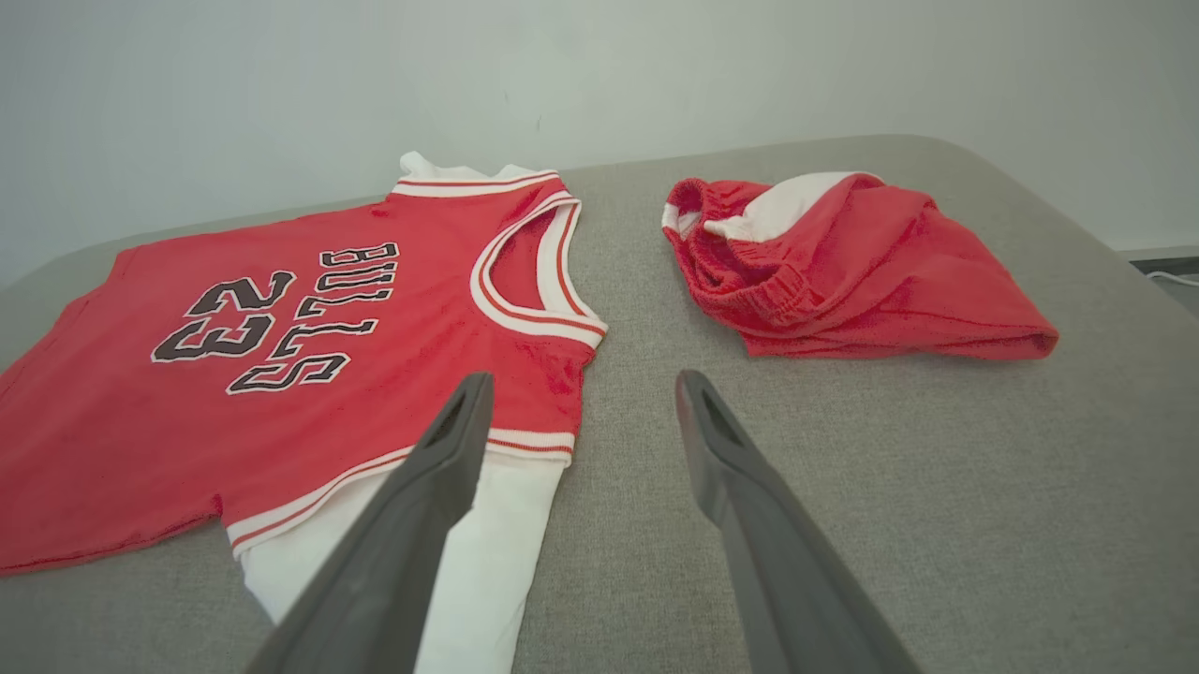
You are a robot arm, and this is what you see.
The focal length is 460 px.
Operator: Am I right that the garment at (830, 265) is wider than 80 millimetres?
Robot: Yes.
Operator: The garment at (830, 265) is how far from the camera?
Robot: Approx. 22.9 centimetres.
